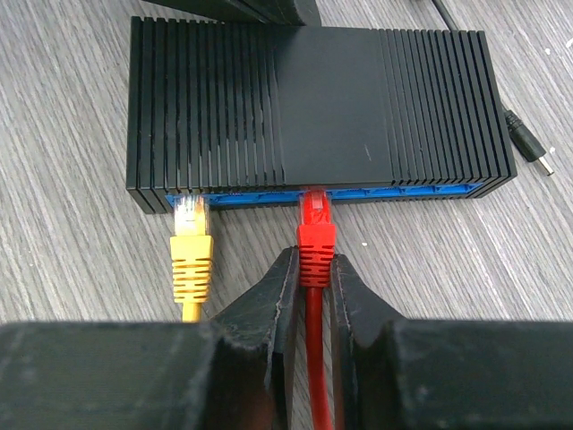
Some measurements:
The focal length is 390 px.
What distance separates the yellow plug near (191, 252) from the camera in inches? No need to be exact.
Approx. 5 inches
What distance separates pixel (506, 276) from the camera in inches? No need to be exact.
Approx. 6 inches
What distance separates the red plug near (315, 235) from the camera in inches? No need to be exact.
Approx. 5 inches
